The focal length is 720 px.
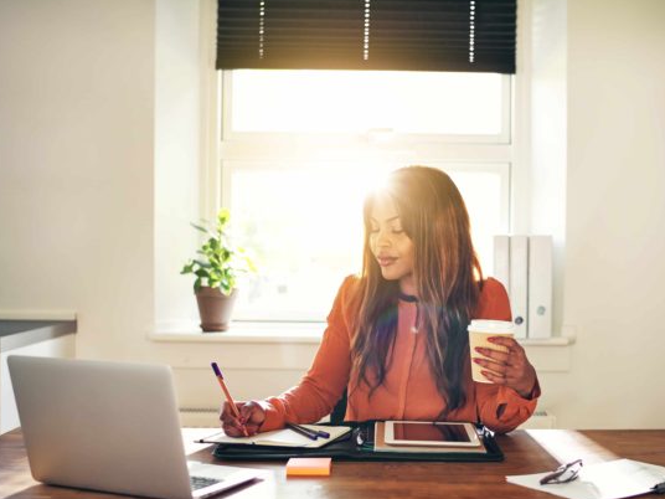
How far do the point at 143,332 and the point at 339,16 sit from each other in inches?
56.7

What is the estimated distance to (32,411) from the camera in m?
1.17

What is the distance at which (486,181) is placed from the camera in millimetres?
2955

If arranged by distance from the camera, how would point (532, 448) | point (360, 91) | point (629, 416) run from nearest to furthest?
point (532, 448) → point (629, 416) → point (360, 91)

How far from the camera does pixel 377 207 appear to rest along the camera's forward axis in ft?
6.11

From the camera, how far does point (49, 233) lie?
2660 millimetres

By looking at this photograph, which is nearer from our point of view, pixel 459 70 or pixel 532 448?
pixel 532 448

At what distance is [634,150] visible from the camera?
2.50 metres

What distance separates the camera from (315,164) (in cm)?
299

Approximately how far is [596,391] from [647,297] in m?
0.39

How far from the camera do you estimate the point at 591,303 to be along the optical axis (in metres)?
2.52

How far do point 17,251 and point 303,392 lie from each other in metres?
1.46

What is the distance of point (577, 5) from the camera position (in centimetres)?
252

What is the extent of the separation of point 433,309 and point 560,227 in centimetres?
96

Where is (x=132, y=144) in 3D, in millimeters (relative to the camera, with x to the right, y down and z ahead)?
(-713, -375, 2640)

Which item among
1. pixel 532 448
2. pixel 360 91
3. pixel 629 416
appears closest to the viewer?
pixel 532 448

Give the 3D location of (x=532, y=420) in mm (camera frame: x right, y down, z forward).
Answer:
(705, 601, 2475)

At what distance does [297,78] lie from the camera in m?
3.02

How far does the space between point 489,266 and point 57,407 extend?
2.10m

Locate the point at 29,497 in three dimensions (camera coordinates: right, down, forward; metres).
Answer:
(-0.47, 0.38, 1.15)

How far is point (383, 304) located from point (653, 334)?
1208 mm

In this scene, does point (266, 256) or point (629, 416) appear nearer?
point (629, 416)
